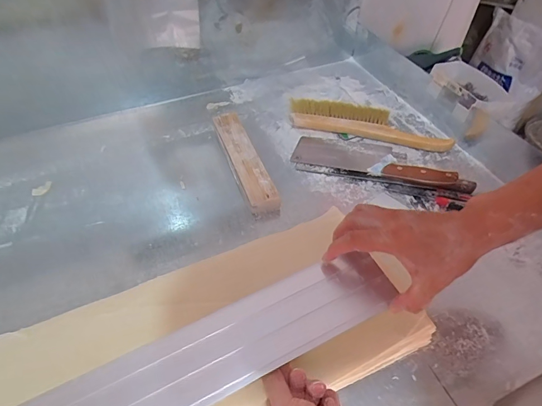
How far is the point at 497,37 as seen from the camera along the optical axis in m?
1.726

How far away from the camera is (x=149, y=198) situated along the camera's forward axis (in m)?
0.651

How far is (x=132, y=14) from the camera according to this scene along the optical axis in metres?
0.689

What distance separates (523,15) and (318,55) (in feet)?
4.234

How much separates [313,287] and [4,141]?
75.4cm

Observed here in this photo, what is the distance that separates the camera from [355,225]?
424 mm

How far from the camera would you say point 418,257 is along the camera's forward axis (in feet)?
1.234

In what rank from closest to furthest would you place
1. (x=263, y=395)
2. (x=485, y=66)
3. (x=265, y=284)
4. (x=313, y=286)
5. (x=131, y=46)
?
1. (x=263, y=395)
2. (x=313, y=286)
3. (x=265, y=284)
4. (x=131, y=46)
5. (x=485, y=66)

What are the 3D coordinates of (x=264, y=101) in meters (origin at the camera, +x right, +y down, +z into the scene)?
(-0.016, -0.258, 0.889)

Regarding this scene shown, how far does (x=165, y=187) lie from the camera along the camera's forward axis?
26.33 inches

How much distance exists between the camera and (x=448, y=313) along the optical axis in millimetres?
495

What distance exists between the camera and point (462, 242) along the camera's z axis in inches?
14.17

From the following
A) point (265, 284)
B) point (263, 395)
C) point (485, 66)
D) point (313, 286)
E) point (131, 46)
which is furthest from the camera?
point (485, 66)

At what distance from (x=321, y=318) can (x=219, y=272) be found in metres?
0.169

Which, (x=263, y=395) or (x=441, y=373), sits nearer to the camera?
(x=263, y=395)

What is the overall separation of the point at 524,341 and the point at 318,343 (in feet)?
0.974

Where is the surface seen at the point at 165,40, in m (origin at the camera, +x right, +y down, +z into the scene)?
(-0.225, -0.346, 0.747)

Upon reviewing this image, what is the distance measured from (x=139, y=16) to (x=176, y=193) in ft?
1.238

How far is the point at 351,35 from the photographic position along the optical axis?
100.3cm

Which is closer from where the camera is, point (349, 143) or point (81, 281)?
point (81, 281)

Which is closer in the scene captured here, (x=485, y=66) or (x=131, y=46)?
(x=131, y=46)

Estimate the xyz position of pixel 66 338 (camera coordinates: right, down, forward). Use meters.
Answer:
(-0.260, 0.172, 0.446)

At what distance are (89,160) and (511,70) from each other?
6.261 feet
